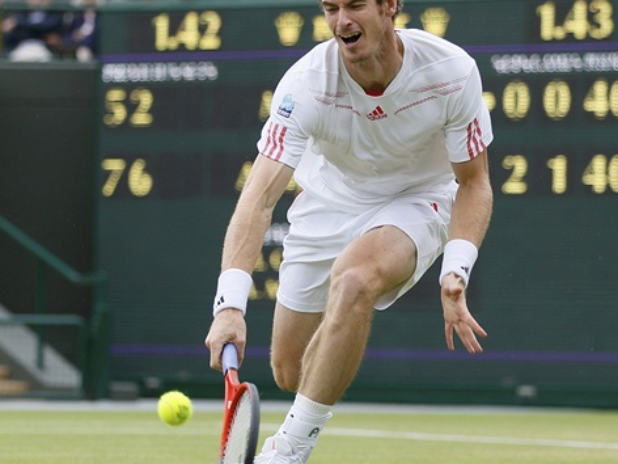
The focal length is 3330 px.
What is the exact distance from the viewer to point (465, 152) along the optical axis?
1292 cm

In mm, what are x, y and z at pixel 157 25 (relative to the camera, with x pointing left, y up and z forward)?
(1342, 1831, 29600)

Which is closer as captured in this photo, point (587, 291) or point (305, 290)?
point (305, 290)

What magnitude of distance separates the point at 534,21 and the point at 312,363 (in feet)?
50.2

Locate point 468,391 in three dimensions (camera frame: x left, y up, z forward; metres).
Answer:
(-1.35, -1.35, 28.32)

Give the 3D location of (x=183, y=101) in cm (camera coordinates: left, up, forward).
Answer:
(110, 115, 2935)

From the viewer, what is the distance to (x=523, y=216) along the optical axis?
27.4 metres

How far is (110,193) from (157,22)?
1.58 metres

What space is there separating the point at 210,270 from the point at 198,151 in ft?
3.44

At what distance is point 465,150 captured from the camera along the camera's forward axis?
42.4ft

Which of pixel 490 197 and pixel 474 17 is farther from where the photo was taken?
pixel 474 17

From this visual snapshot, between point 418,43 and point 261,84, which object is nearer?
point 418,43

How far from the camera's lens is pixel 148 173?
2952 centimetres

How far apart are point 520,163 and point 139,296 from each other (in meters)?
4.17

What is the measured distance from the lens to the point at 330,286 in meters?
12.7

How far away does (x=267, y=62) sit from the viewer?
28.9 metres

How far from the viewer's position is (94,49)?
33697 millimetres

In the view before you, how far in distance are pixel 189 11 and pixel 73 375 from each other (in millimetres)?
4179

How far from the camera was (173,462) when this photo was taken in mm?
16628

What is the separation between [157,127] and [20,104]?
3.79 meters

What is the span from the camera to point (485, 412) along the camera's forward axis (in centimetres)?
2973
